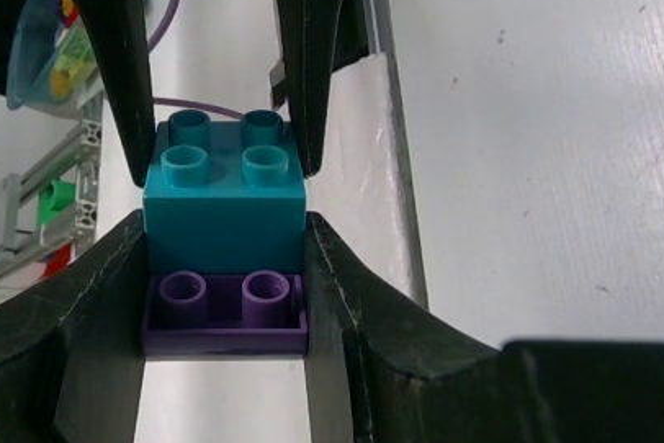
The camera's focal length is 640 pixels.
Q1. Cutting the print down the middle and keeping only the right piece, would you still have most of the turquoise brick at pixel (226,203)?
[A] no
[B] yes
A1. A

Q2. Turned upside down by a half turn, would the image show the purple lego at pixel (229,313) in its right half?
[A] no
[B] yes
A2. B

